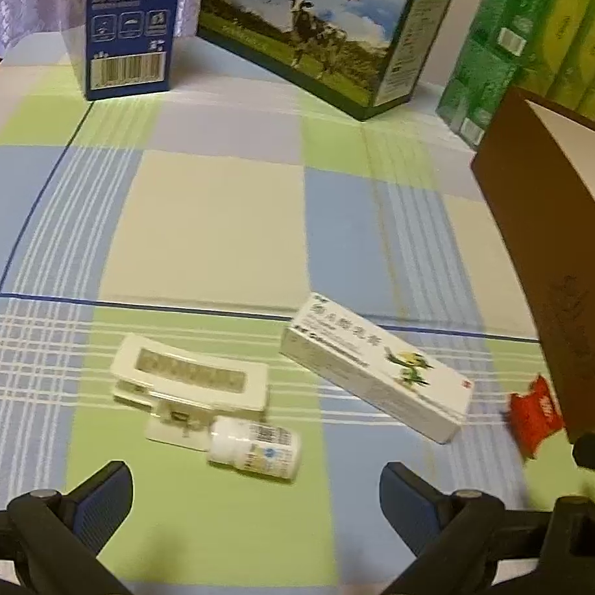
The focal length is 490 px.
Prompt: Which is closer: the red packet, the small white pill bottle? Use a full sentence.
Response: Of the small white pill bottle and the red packet, the one nearer the lens is the small white pill bottle.

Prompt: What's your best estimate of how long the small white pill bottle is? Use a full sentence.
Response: The actual length of the small white pill bottle is close to 4.7 centimeters.

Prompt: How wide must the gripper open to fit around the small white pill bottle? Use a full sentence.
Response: The small white pill bottle has a width of 2.7 centimeters.

